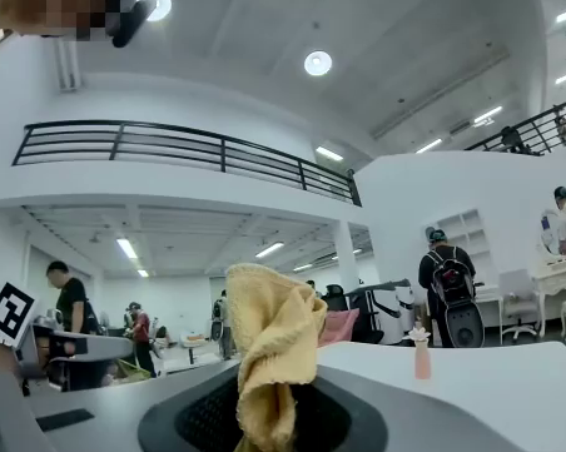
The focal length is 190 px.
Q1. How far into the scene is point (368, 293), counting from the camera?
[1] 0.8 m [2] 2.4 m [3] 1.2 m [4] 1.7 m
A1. [2]

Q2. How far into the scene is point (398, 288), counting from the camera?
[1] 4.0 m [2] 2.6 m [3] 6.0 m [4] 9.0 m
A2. [2]

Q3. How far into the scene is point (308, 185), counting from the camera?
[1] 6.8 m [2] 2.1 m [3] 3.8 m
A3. [3]

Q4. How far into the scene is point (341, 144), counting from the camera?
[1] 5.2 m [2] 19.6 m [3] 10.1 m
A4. [1]

